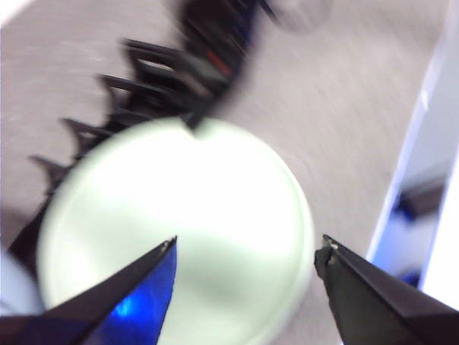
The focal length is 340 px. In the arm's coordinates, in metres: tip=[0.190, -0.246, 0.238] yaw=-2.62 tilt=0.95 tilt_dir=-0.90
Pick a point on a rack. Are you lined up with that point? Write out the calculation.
Rack: pixel (130, 94)
Spot straight below the gripper: (299, 338)
Offset right in the image: about -0.195 m
Offset up in the image: about 0.298 m
Image right, in the arm's axes = (cos(yaw), sin(yaw)) = (cos(-2.62), sin(-2.62)) = (-0.867, -0.498)
Image up, in the arm's axes = (-sin(yaw), cos(yaw)) = (0.498, -0.867)
Move = offset right * image right + offset up * image up = -0.195 * (-0.867, -0.498) + 0.298 * (0.498, -0.867) = (0.317, -0.161) m
Target = tip + move = (0.190, -0.246) + (0.317, -0.161) = (0.507, -0.407) m
Distance to move = sqrt(0.317^2 + (-0.161)^2) = 0.356 m
Lined up (within 0.02 m)? 0.356 >= 0.02, so no
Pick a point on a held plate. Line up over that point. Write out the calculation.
Held plate: pixel (220, 215)
Spot straight below the gripper: (299, 338)
Offset right in the image: about -0.050 m
Offset up in the image: about 0.082 m
Image right, in the arm's axes = (cos(yaw), sin(yaw)) = (cos(-2.62), sin(-2.62)) = (-0.867, -0.498)
Image up, in the arm's axes = (-sin(yaw), cos(yaw)) = (0.498, -0.867)
Move = offset right * image right + offset up * image up = -0.050 * (-0.867, -0.498) + 0.082 * (0.498, -0.867) = (0.084, -0.046) m
Target = tip + move = (0.190, -0.246) + (0.084, -0.046) = (0.274, -0.292) m
Distance to move = sqrt(0.084^2 + (-0.046)^2) = 0.096 m
Lined up before moving (within 0.02 m)? 0.096 >= 0.02, so no
